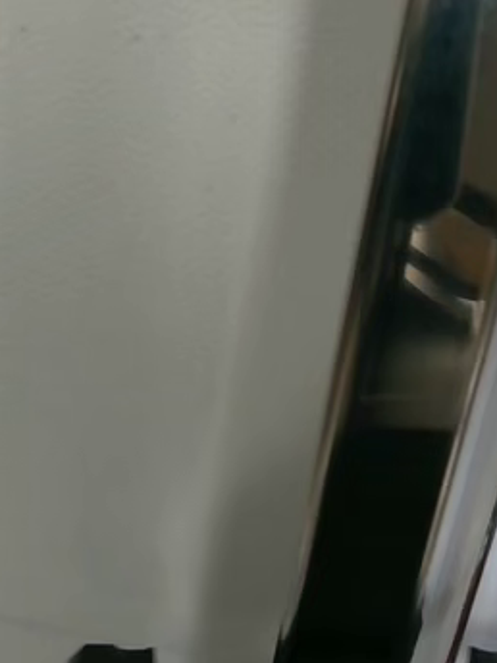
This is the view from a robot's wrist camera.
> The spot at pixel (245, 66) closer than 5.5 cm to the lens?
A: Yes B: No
B
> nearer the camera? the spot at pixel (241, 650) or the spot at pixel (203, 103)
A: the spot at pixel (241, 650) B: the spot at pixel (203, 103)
B
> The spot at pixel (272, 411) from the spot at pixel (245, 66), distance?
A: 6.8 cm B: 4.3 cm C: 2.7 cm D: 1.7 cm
B
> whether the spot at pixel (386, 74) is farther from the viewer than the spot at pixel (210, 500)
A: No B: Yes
A
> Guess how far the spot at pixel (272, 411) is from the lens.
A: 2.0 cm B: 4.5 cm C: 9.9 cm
C
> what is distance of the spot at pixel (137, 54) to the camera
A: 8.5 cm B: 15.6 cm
A
